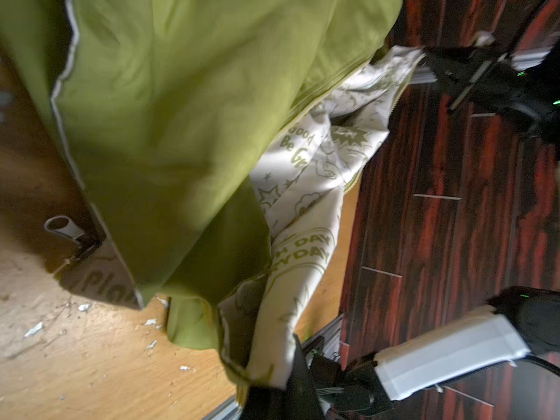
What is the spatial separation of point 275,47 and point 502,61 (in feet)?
1.269

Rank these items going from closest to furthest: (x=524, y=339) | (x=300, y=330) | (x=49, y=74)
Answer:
(x=49, y=74)
(x=524, y=339)
(x=300, y=330)

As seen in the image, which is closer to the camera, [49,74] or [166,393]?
[49,74]

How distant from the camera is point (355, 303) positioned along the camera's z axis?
2.347 ft

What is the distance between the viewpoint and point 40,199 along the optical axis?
0.107 meters

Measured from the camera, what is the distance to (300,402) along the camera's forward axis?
0.062m

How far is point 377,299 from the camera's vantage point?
690 millimetres

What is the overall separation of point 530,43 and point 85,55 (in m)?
0.914

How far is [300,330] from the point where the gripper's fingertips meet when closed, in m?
0.365

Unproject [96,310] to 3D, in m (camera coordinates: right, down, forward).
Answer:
(-0.104, 0.053, 0.132)

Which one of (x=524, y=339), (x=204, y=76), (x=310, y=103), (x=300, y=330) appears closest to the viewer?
(x=204, y=76)

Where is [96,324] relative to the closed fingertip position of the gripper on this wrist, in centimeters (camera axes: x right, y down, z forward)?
(-10.4, 0.9, 3.9)

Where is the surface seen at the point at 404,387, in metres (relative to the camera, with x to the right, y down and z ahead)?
(0.185, 0.248, 0.346)

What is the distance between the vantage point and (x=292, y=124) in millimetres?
186

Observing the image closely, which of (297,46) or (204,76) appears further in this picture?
(297,46)

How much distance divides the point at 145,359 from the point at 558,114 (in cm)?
55.0

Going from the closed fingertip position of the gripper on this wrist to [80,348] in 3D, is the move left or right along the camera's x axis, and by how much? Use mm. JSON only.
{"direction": "left", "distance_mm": 108}

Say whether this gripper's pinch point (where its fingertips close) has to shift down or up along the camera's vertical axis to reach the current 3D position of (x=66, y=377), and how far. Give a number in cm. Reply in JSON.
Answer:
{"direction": "down", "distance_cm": 3.0}

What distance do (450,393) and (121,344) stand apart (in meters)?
0.777

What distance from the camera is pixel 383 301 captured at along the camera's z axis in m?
0.682

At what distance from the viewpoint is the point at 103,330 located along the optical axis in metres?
0.136

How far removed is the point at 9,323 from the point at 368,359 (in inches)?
16.98

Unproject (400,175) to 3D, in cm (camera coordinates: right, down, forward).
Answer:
(36.8, -9.7, 72.1)

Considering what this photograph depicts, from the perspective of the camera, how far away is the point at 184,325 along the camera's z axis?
165mm

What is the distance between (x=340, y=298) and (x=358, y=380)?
1.025ft

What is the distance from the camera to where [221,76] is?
138 mm
